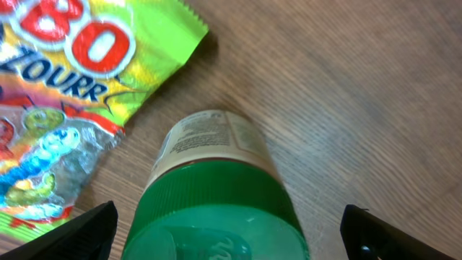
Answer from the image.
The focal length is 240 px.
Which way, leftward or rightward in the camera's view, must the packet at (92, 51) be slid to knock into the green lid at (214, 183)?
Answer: Rightward
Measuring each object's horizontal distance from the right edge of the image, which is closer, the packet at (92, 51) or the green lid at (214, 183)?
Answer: The green lid
